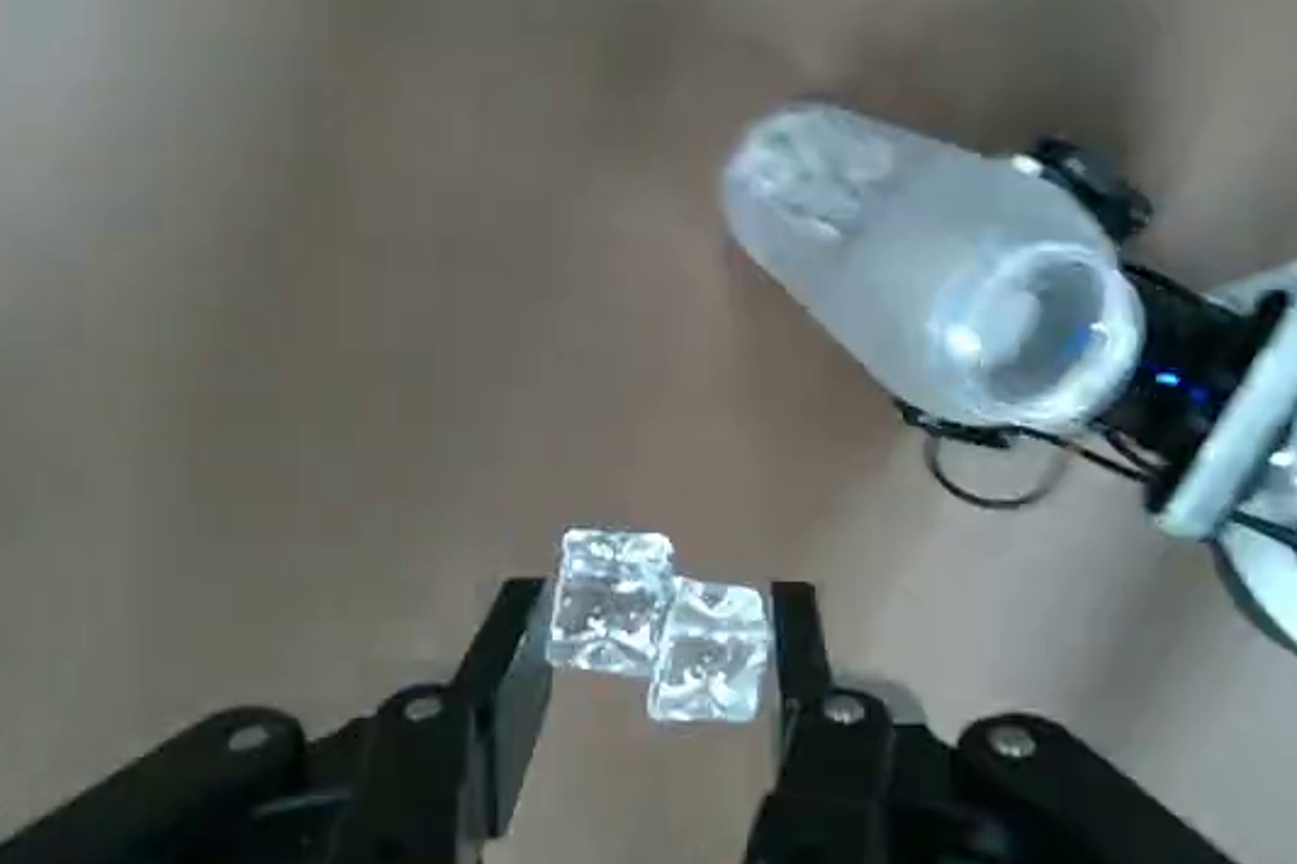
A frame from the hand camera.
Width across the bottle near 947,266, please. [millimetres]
The width across the bottle near 947,266 works out to 89 millimeters.
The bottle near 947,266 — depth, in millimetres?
The bottle near 947,266 is at a depth of 301 millimeters.
